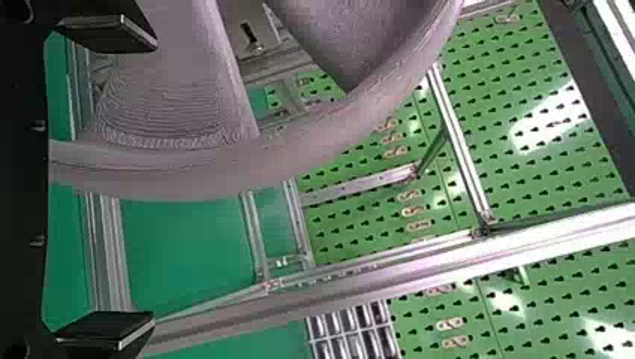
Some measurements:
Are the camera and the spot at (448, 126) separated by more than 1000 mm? Nope
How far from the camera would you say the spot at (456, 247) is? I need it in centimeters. 22.5 cm
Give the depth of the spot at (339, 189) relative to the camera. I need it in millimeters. 1047 mm
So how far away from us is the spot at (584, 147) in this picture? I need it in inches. 38.8 in
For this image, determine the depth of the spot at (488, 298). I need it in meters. 0.948 m
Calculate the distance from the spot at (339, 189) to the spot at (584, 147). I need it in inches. 30.2 in
